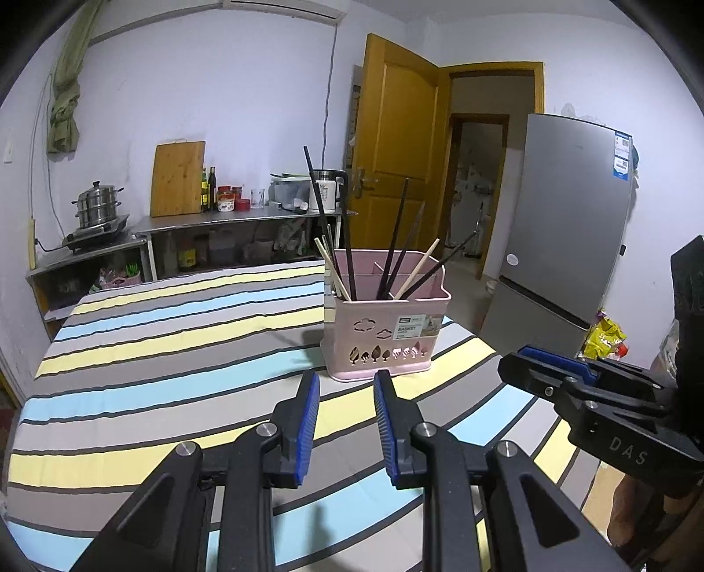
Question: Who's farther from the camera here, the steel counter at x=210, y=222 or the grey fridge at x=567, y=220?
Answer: The steel counter, I'd say.

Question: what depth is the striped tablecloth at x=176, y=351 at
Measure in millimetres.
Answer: Close to 333 millimetres.

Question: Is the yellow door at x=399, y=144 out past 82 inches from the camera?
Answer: no

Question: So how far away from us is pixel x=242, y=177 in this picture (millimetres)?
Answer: Somewhere near 1442 millimetres.

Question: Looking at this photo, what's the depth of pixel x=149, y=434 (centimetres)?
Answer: It's roughly 20.7 centimetres from the lens.

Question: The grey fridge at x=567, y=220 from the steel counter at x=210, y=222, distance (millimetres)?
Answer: Roughly 1503 millimetres.

